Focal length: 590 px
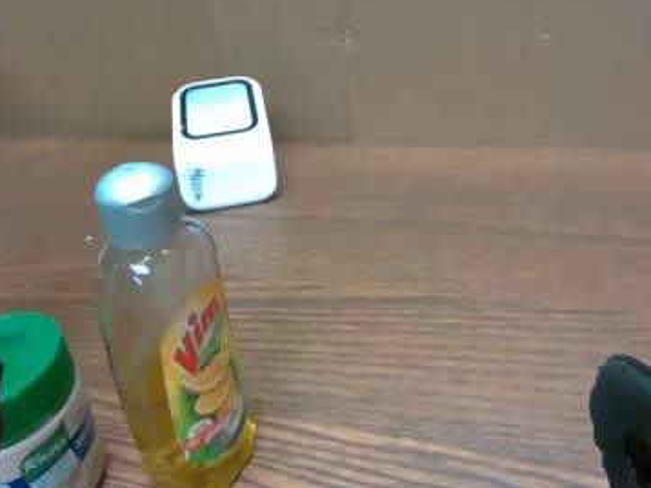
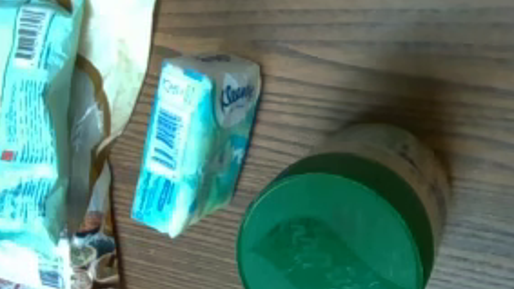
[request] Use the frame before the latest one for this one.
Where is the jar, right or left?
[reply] left
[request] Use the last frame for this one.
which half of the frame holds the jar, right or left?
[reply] right
